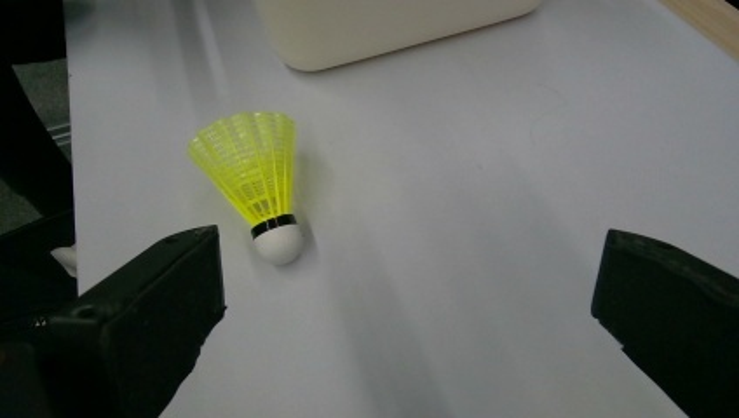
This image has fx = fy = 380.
please estimate depth for the shuttlecock at pixel [255, 183]
(Unit: centimeters) Tell me briefly. Maybe 20.8 cm.
please estimate depth for the spot at pixel [443, 25]
(Unit: centimeters) Tell me briefly. Maybe 29.8 cm.
please estimate depth for the spot at pixel [182, 225]
(Unit: centimeters) Tell me briefly. Maybe 23.9 cm.
please estimate depth for the spot at pixel [623, 368]
(Unit: centimeters) Tell me briefly. Maybe 19.2 cm.
please estimate depth for the spot at pixel [424, 380]
(Unit: centimeters) Tell me briefly. Maybe 19.2 cm.
please estimate depth for the spot at pixel [638, 267]
(Unit: centimeters) Tell me briefly. Maybe 7.0 cm.
Checking: how far is the spot at pixel [623, 368] from the shuttlecock at pixel [255, 183] (centimeters)? Tell me briefly. Roughly 21.5 cm in a straight line.
How far off is the spot at pixel [638, 267] from the spot at pixel [424, 380] (centimeters)? Tell me briefly. Approximately 14.5 cm.
